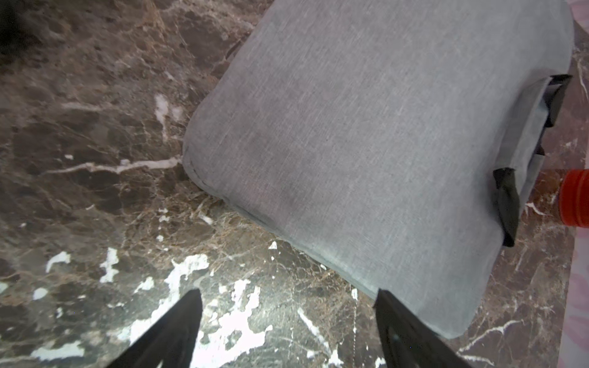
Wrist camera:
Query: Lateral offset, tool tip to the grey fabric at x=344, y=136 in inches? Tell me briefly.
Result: Just about 1.6 in right.
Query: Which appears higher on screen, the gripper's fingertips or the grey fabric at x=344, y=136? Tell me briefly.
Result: In the picture, the grey fabric at x=344, y=136 appears higher than the gripper's fingertips.
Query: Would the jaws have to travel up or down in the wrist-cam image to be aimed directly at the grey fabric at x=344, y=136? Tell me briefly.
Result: It's up.
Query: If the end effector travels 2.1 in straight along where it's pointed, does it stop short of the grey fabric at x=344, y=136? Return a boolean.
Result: true
